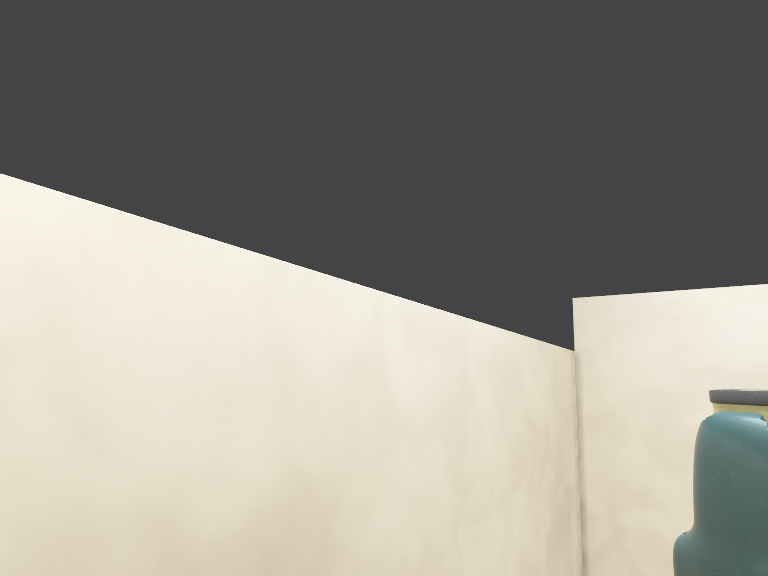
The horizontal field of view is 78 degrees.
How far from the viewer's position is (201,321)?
3.165 feet

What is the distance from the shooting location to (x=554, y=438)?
8.616ft

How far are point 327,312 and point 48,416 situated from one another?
65.5 cm

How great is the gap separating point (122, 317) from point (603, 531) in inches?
116.52

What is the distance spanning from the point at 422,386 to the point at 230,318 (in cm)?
78.6

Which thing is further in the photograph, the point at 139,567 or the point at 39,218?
the point at 139,567

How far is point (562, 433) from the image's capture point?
274.5cm

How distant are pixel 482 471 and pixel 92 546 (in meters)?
1.453

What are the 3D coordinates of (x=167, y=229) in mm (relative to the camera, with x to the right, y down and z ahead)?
(-419, -113, 924)

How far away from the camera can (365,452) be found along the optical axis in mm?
1337

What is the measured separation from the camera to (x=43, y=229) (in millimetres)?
757

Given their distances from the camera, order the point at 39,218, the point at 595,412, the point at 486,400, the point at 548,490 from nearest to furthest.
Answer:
the point at 39,218, the point at 486,400, the point at 548,490, the point at 595,412

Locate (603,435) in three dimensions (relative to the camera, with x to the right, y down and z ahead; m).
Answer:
(1.330, 0.894, 2.893)

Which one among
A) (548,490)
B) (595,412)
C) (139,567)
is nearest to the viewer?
(139,567)

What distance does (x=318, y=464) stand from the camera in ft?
3.900

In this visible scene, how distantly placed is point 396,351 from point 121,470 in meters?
0.846

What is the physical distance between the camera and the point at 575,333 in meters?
3.105

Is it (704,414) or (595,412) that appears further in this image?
(595,412)

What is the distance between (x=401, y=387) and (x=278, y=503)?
0.545m

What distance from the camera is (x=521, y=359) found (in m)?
2.338

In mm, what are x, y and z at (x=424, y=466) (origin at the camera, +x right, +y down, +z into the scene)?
(133, 587, 1569)

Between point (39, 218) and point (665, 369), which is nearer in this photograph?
point (39, 218)

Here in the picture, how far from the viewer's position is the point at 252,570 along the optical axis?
1009 millimetres
